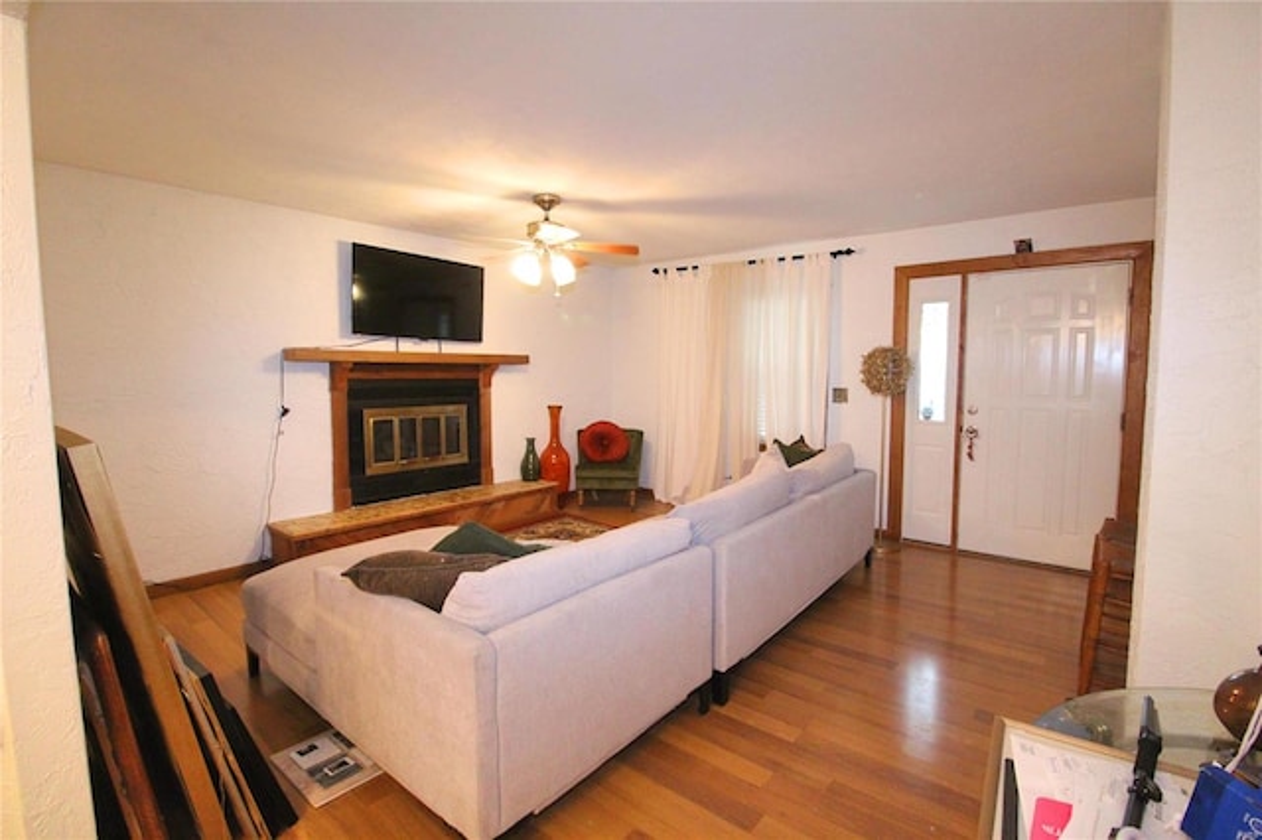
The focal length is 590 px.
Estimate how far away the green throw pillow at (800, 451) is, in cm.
410.7
